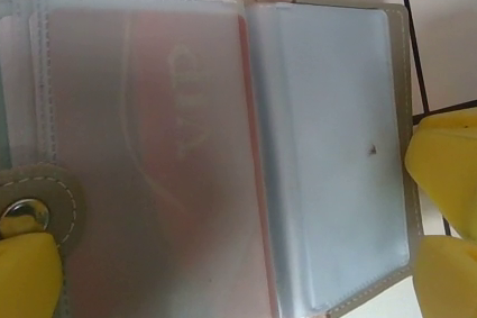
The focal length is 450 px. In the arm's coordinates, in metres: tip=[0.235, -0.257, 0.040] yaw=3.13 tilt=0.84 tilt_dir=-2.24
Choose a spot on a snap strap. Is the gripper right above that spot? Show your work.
Snap strap: at (26, 215)
Spot straight below the gripper: (189, 242)
Gap right in the picture ≈ -0.039 m
Gap up in the picture ≈ 0.009 m
Picture right, in the arm's axes = (cos(yaw), sin(yaw)) = (cos(3.13), sin(3.13)) = (-1.000, 0.012)
Picture up, in the arm's axes = (-sin(yaw), cos(yaw)) = (-0.012, -1.000)
Move = gap right × picture right + gap up × picture up = -0.039 × (-1.000, 0.012) + 0.009 × (-0.012, -1.000) = (0.039, -0.009) m
New position = tip + move = (0.235, -0.257) + (0.039, -0.009) = (0.274, -0.266) m
Length of the move = √(0.039² + (-0.009)²) = 0.040 m
Lined up (within 0.02 m)? 0.040 ≥ 0.02, so no
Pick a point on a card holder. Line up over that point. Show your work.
Card holder: at (322, 147)
Spot straight below the gripper: (189, 242)
Gap right in the picture ≈ 0.048 m
Gap up in the picture ≈ 0.025 m
Picture right, in the arm's axes = (cos(yaw), sin(yaw)) = (cos(3.13), sin(3.13)) = (-1.000, 0.012)
Picture up, in the arm's axes = (-sin(yaw), cos(yaw)) = (-0.012, -1.000)
Move = gap right × picture right + gap up × picture up = 0.048 × (-1.000, 0.012) + 0.025 × (-0.012, -1.000) = (-0.048, -0.024) m
New position = tip + move = (0.235, -0.257) + (-0.048, -0.024) = (0.187, -0.281) m
Length of the move = √((-0.048)² + (-0.024)²) = 0.054 m
Lined up to begin with (within 0.02 m)? 0.054 ≥ 0.02, so no
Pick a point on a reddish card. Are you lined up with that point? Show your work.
Reddish card: at (165, 170)
Spot straight below the gripper: (189, 242)
Gap right in the picture ≈ -0.007 m
Gap up in the picture ≈ 0.018 m
Picture right, in the arm's axes = (cos(yaw), sin(yaw)) = (cos(3.13), sin(3.13)) = (-1.000, 0.012)
Picture up, in the arm's axes = (-sin(yaw), cos(yaw)) = (-0.012, -1.000)
Move = gap right × picture right + gap up × picture up = -0.007 × (-1.000, 0.012) + 0.018 × (-0.012, -1.000) = (0.007, -0.018) m
New position = tip + move = (0.235, -0.257) + (0.007, -0.018) = (0.242, -0.275) m
Length of the move = √(0.007² + (-0.018)²) = 0.019 m
Lined up (within 0.02 m)? 0.019 < 0.02, so yes
